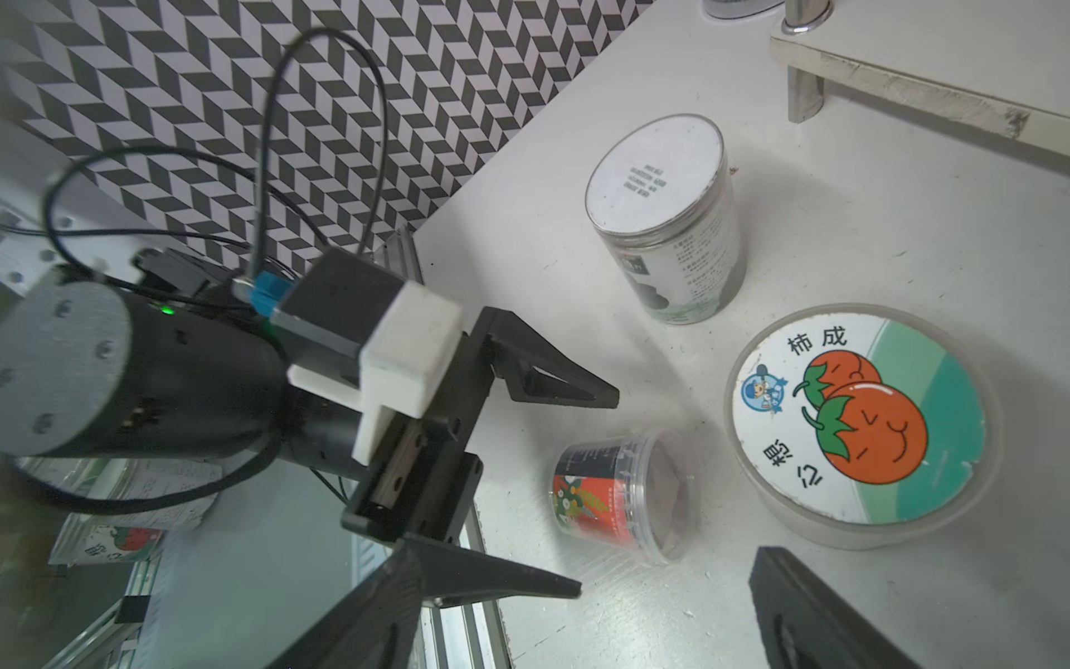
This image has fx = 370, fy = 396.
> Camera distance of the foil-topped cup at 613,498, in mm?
196
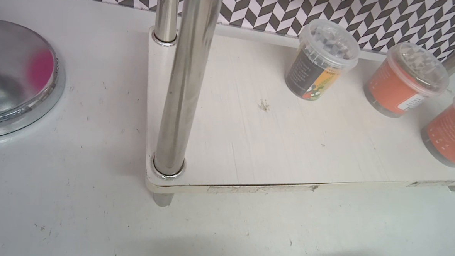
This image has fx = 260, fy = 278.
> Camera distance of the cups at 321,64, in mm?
280
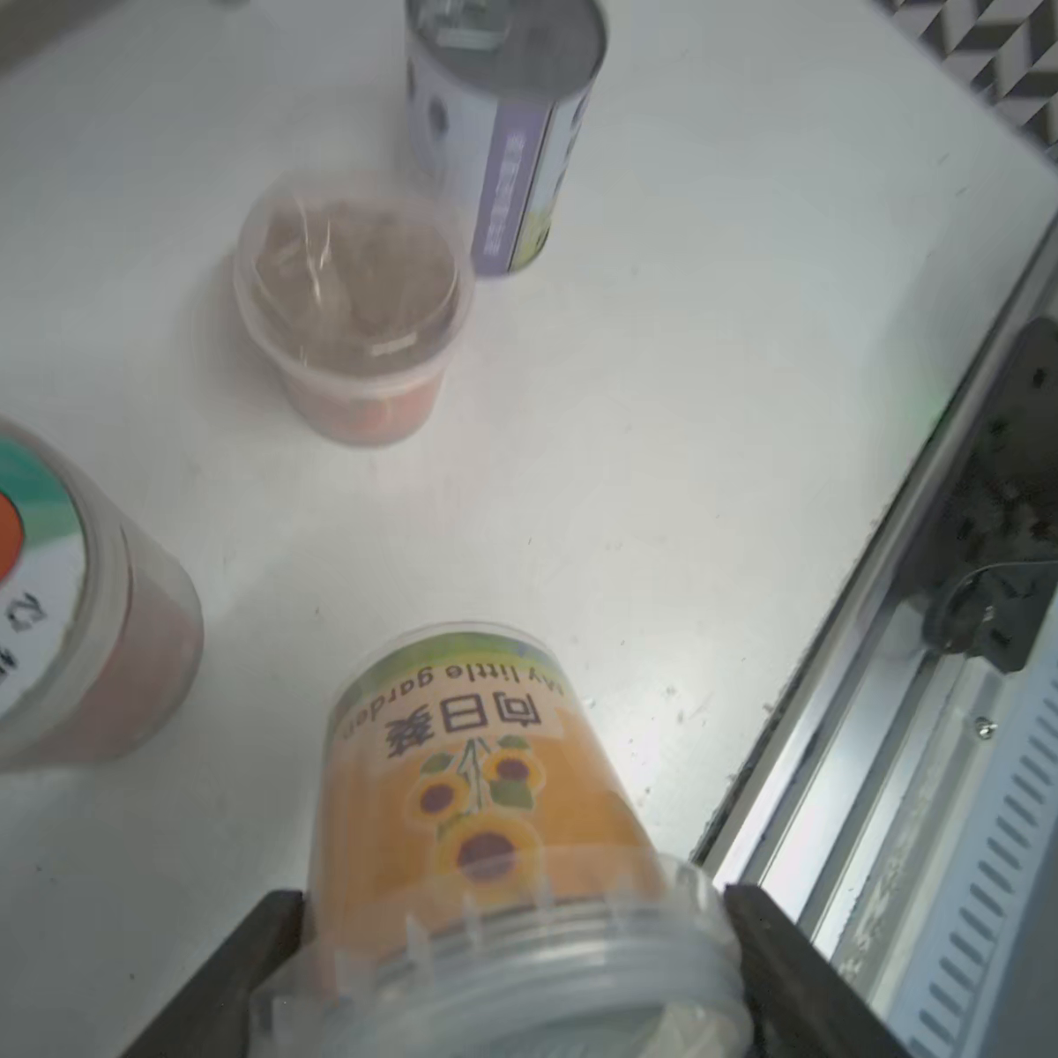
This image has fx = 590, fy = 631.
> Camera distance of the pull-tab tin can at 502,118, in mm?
215
